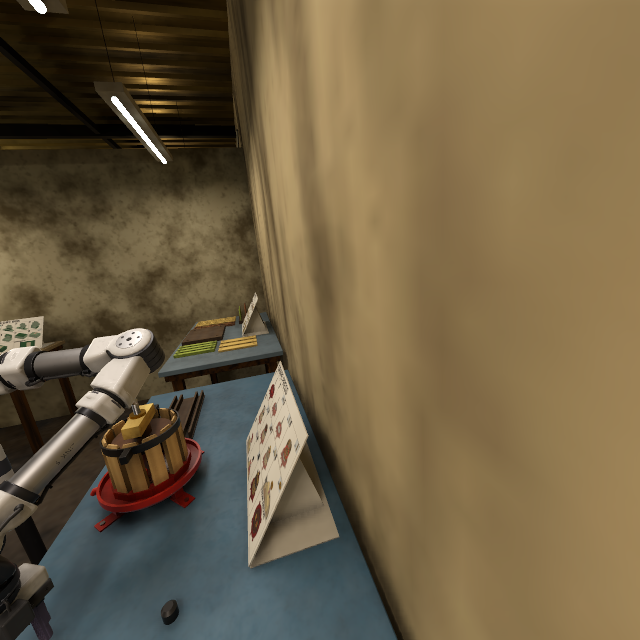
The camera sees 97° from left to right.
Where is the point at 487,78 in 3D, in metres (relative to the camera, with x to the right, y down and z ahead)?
(0.104, -0.150, 0.174)

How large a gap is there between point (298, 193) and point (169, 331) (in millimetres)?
2755

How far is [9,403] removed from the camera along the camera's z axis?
8.928 ft

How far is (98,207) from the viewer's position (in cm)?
258.9

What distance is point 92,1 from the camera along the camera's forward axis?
1845mm

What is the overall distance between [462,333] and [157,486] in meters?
0.831

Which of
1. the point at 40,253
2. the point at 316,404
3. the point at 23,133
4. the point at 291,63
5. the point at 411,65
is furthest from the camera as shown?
the point at 23,133

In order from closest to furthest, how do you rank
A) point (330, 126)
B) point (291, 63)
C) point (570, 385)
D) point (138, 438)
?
point (570, 385), point (330, 126), point (291, 63), point (138, 438)

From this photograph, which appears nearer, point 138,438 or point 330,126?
point 330,126

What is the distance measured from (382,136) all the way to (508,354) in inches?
9.94

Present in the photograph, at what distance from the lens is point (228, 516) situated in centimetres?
68.2

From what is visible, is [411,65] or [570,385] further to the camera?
[411,65]

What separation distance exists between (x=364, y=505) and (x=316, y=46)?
2.737 feet

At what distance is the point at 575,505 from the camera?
162 mm

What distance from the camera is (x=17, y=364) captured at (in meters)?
0.578

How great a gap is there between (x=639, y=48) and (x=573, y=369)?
141 millimetres

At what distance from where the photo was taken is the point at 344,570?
54.2cm

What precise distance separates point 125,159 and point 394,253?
324.7cm

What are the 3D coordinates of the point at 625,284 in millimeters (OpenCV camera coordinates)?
(137, -16, 125)

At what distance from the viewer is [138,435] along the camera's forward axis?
706mm

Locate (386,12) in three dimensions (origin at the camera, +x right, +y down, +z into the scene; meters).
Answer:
(0.062, -0.286, 0.260)

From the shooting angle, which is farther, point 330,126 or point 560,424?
point 330,126

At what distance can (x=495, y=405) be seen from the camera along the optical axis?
207 mm
